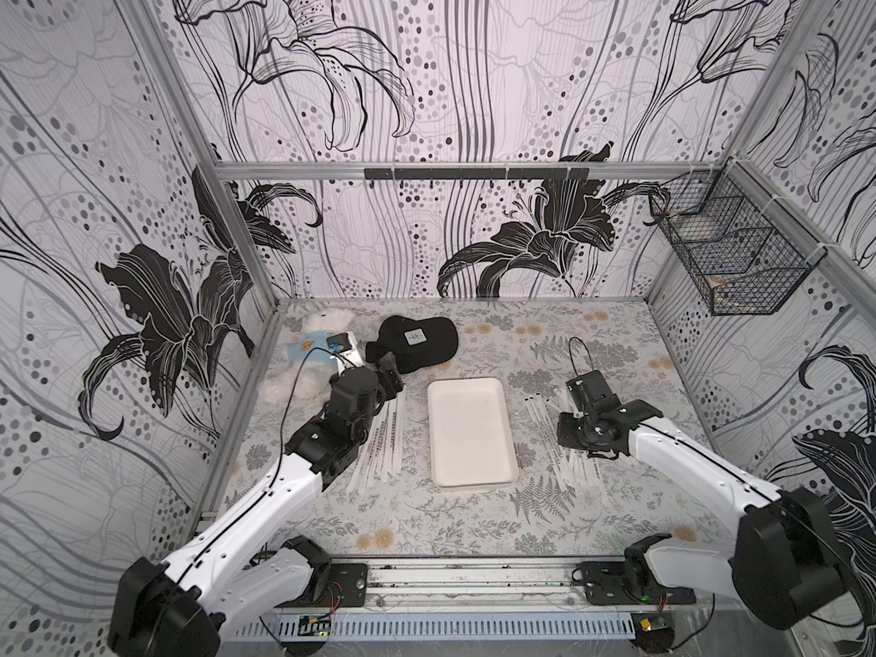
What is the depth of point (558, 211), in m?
1.057
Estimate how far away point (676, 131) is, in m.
0.898
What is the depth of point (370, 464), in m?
0.909
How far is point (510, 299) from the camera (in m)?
1.264
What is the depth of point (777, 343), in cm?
81.9
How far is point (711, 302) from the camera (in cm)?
76.4
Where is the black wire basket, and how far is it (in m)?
(733, 243), 0.906 m
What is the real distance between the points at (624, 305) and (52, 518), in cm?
135.0
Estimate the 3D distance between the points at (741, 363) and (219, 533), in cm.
105.3
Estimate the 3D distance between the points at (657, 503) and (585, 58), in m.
0.919
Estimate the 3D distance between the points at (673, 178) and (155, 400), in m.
1.232
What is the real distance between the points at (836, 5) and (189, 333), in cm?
138.1
